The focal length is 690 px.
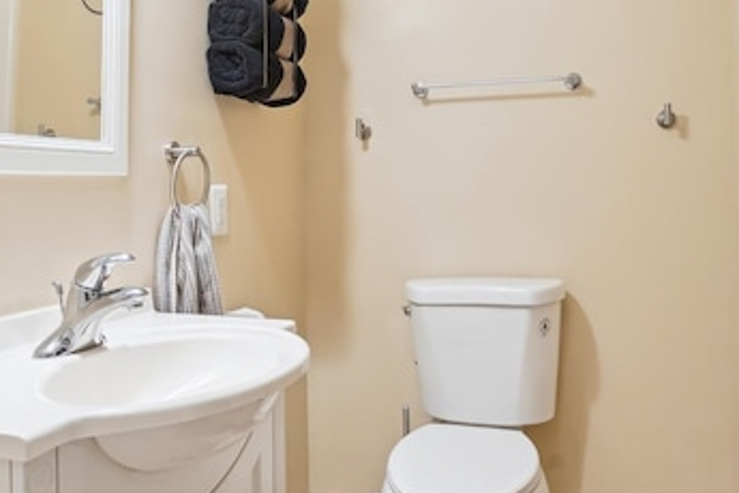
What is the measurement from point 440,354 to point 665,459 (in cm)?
70

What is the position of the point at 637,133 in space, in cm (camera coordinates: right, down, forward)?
(75, -32, 198)

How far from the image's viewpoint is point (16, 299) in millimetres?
1128

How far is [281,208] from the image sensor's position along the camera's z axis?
83.1 inches

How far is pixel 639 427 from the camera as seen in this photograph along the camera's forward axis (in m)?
2.06

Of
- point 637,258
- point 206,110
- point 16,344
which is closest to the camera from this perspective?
point 16,344

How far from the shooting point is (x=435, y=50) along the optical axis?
2.11 m

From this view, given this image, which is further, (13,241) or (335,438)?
(335,438)

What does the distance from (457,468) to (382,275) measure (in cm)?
73

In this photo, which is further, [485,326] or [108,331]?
[485,326]

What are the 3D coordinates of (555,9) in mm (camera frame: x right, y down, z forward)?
(538, -693, 2008)

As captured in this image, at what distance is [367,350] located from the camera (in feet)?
7.39

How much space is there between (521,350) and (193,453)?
1192 millimetres

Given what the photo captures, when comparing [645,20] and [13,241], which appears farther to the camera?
[645,20]

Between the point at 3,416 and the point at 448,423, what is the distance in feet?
4.61

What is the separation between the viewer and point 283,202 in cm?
212

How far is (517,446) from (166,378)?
3.06 feet

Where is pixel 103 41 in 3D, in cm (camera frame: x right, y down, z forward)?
(-53, -41, 131)

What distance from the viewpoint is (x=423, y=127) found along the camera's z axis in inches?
84.4

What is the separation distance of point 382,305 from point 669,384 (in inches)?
33.1

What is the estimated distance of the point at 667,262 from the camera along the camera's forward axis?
2.00 m

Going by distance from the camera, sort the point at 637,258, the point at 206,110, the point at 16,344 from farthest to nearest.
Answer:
the point at 637,258 → the point at 206,110 → the point at 16,344

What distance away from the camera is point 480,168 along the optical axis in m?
2.10
